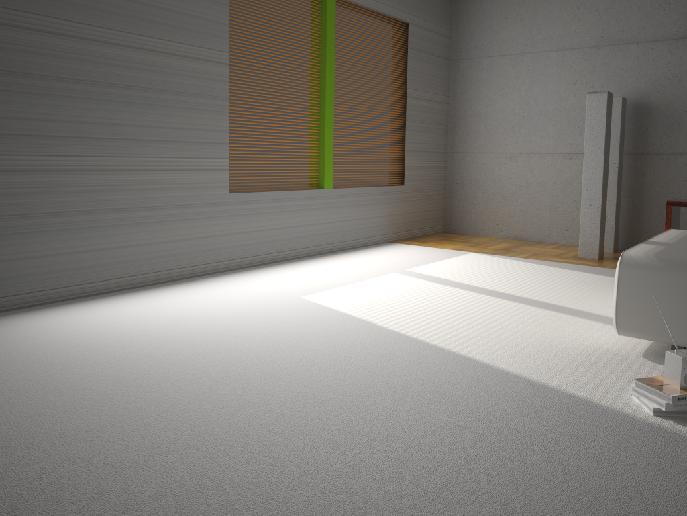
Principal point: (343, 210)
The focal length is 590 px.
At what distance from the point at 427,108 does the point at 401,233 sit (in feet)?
5.37

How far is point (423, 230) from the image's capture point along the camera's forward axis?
767 cm

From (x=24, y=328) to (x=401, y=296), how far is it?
7.84ft

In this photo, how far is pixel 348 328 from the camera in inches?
135

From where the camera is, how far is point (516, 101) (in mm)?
7410

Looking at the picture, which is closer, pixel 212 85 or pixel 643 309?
pixel 643 309

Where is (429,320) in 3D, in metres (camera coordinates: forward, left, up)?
(3.63, -0.53, -0.67)

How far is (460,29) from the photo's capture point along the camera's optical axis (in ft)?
25.6

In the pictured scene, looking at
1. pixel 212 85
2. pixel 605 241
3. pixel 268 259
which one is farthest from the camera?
pixel 605 241

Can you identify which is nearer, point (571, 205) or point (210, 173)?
point (210, 173)

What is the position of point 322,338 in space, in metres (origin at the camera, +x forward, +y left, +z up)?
(3.22, 0.11, -0.70)

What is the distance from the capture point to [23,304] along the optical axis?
147 inches

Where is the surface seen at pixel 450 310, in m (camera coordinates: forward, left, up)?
(3.88, -0.70, -0.65)

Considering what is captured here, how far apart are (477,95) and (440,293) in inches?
162

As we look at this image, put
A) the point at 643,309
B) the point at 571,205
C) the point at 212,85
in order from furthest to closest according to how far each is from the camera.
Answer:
the point at 571,205, the point at 212,85, the point at 643,309

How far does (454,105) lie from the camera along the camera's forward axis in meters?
7.94

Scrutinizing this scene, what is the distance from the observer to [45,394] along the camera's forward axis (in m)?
2.41

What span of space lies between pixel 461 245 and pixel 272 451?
5.17m

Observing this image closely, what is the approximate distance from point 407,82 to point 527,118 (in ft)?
5.18

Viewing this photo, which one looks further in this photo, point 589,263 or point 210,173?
point 589,263

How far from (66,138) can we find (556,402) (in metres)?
3.30

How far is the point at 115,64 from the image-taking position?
4116 millimetres

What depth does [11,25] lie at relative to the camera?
3561 millimetres
